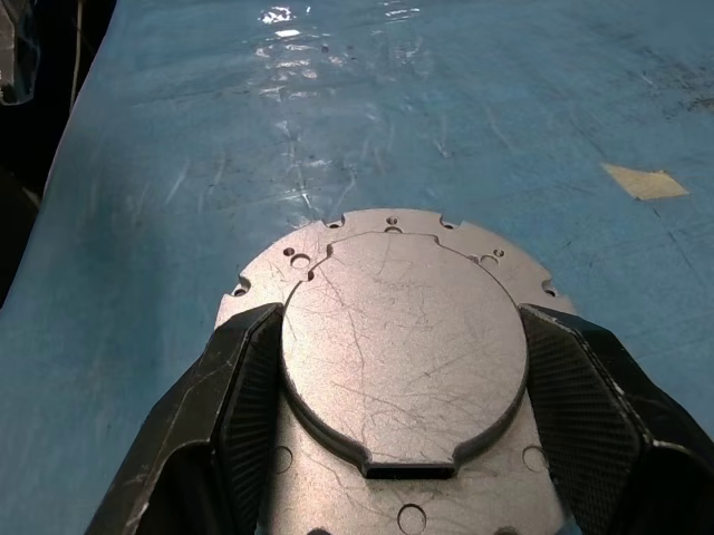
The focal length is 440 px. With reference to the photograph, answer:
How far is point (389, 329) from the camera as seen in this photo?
94 millimetres

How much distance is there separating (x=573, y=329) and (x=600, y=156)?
16.3 cm

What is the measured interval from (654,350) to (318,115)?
0.191 meters

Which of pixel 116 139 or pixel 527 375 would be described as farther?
pixel 116 139

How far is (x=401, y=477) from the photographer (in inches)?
3.03

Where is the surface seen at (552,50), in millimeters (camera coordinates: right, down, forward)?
(130, -141, 280)

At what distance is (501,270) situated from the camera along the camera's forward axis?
4.40 inches

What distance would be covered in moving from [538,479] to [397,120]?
0.195 metres

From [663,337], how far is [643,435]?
0.352 feet

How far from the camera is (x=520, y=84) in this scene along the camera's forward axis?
0.254m

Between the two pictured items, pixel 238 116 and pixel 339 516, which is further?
pixel 238 116

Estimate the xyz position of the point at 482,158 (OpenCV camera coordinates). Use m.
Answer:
(0.063, -0.053, 0.210)

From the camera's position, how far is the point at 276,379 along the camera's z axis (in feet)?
0.296

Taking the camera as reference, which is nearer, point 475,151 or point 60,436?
point 60,436

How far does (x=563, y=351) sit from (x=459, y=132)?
169 mm

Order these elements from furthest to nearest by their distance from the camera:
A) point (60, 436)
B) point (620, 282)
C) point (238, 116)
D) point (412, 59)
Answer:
point (412, 59), point (238, 116), point (620, 282), point (60, 436)

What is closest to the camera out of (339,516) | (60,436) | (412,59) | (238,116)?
(339,516)

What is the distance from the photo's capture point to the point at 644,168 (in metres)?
0.200

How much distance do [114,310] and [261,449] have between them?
4.53 inches

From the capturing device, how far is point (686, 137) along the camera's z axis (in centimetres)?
21.5

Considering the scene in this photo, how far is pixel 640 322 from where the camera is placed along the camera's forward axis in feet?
0.491

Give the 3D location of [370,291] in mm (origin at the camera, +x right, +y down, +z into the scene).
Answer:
(4, 5, 100)

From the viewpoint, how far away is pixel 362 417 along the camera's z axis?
81mm
